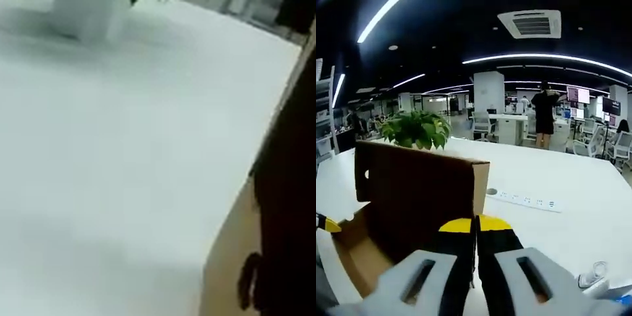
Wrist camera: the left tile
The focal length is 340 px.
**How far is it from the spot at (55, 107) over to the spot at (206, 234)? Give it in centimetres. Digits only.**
21.7

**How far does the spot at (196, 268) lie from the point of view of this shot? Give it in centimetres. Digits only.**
23.4

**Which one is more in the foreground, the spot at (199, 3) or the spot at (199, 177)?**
spot at (199, 177)

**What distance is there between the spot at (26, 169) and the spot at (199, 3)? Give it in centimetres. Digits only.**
301.9

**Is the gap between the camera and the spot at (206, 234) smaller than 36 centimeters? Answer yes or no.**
Yes

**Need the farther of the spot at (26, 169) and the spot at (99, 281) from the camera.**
spot at (26, 169)

